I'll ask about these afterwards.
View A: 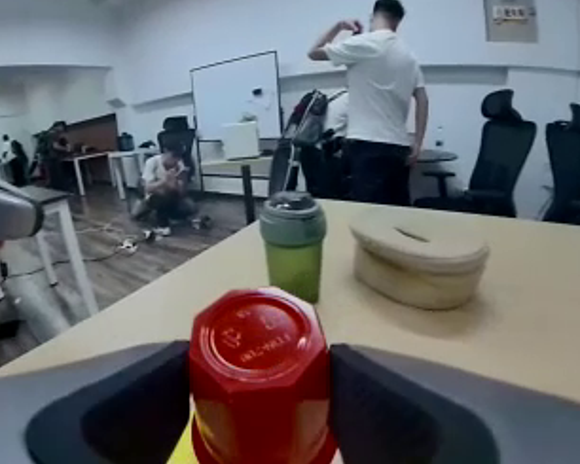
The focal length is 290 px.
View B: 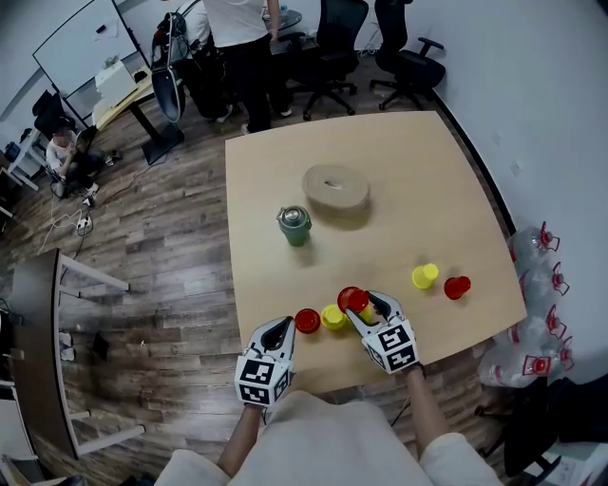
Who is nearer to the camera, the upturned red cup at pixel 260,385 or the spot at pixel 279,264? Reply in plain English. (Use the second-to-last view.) From the camera's viewpoint, the closer of the upturned red cup at pixel 260,385 and the spot at pixel 279,264 is the upturned red cup at pixel 260,385.
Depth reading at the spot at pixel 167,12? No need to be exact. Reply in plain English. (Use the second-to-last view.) Seen from the camera, the spot at pixel 167,12 lies at a depth of 10 feet.
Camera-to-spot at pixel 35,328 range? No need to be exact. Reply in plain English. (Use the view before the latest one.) The camera sees the spot at pixel 35,328 at a depth of 4 feet.
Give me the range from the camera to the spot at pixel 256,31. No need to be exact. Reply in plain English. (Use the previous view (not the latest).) The distance between the lens and the spot at pixel 256,31 is 9 feet.
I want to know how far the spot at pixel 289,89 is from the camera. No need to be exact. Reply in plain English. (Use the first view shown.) The spot at pixel 289,89 lies at roughly 9 feet from the camera.
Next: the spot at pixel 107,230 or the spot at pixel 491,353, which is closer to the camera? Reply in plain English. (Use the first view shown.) Looking at the spot at pixel 107,230 and the spot at pixel 491,353, what sits nearer the lens is the spot at pixel 491,353.
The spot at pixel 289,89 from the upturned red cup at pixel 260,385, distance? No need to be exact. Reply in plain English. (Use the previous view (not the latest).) The upturned red cup at pixel 260,385 lies at a distance from the spot at pixel 289,89 of about 10 feet.
